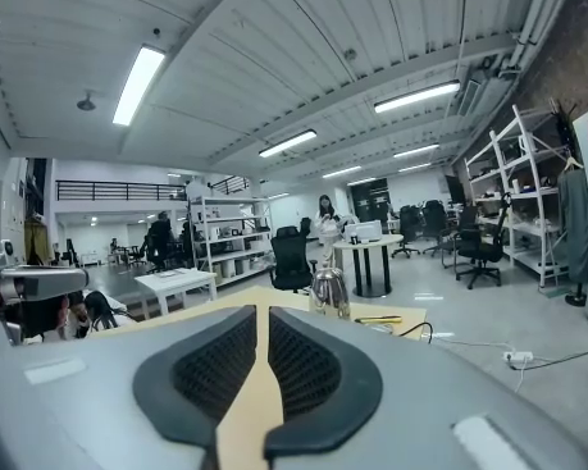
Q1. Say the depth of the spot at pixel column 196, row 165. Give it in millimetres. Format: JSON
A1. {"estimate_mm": 3568}

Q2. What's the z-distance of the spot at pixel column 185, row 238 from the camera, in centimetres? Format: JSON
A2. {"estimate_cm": 370.0}

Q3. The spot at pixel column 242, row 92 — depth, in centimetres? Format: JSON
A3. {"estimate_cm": 194.6}

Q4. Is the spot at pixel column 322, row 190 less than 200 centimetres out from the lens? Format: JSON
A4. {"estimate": false}

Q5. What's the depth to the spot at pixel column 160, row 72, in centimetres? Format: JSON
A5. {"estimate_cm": 113.4}

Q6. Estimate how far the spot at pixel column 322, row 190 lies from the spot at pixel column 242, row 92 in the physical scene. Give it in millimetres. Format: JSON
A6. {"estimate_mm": 3495}

